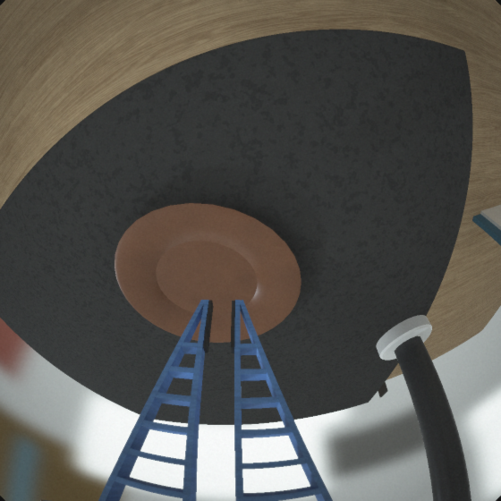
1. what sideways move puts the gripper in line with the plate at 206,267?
left 17 mm
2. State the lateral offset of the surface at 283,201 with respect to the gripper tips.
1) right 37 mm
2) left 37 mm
1)
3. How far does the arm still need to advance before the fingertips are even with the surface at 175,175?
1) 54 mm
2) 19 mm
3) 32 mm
1)
